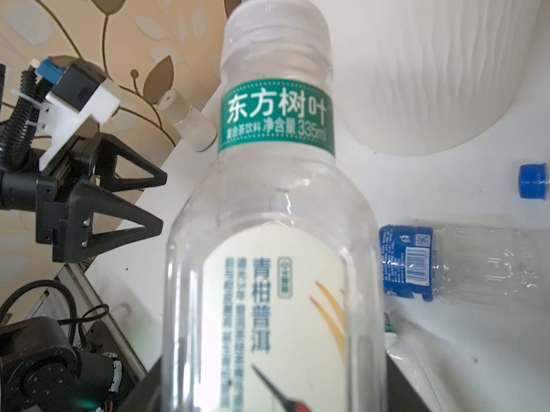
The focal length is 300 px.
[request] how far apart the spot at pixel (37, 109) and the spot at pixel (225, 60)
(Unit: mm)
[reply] 233
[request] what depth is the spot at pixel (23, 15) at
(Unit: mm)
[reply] 471
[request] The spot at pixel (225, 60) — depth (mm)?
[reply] 101
